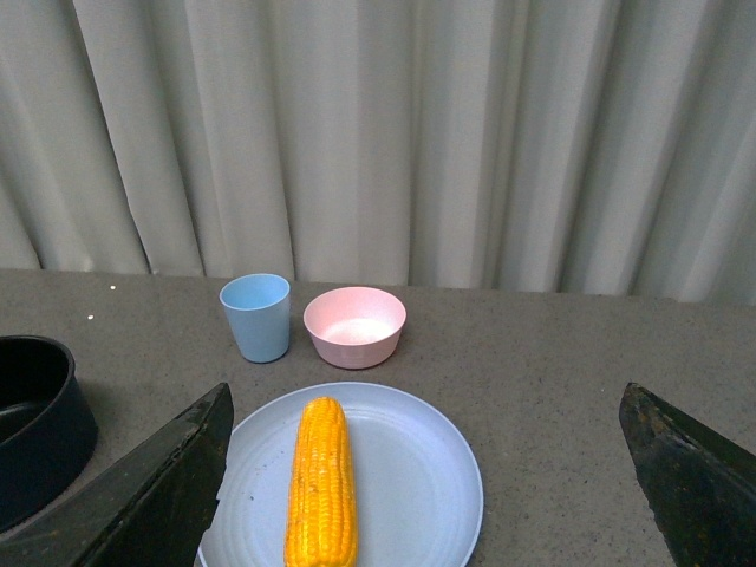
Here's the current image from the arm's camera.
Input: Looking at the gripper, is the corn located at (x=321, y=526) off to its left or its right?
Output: left
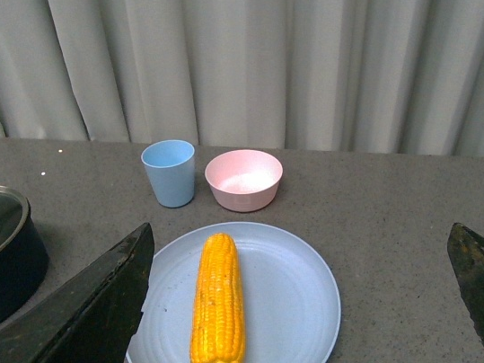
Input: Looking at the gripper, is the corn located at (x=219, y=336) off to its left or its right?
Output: left
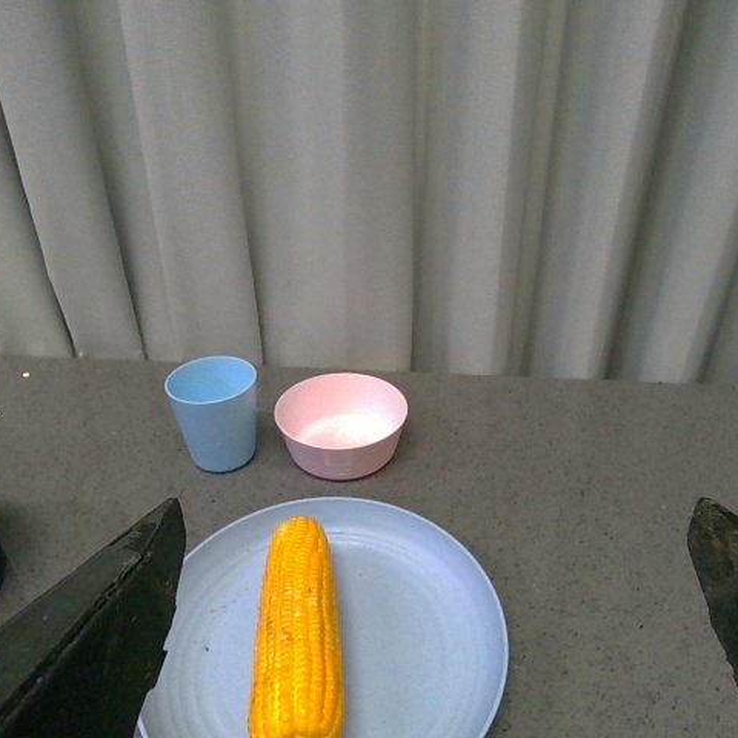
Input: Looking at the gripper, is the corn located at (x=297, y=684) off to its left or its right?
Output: left
